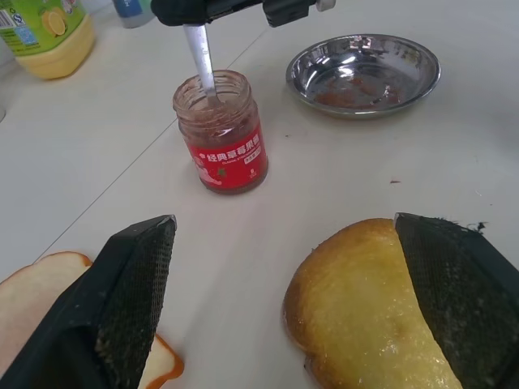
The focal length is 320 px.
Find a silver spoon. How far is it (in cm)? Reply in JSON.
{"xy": [201, 65], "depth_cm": 21.1}
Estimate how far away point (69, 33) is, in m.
0.43
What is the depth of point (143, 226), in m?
0.09
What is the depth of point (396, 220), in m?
0.10
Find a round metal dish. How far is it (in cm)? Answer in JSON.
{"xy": [365, 68], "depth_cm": 33.2}
